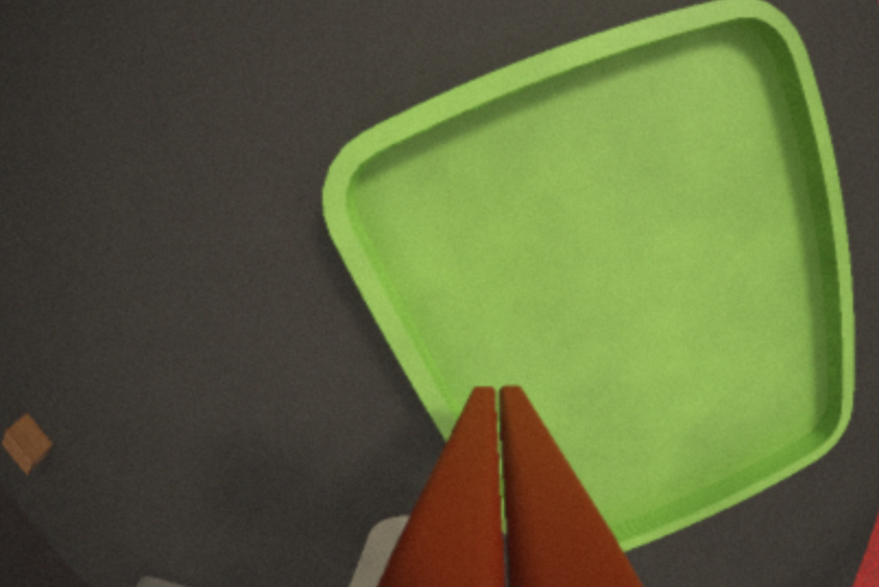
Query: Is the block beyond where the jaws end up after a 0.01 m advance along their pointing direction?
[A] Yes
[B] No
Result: A
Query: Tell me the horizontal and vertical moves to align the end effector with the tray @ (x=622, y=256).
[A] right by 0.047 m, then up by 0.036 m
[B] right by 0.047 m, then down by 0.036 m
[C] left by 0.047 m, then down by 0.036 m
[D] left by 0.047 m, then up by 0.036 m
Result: A
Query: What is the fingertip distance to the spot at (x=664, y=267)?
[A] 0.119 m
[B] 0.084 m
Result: B
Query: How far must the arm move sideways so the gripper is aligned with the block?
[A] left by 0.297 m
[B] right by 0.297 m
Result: A
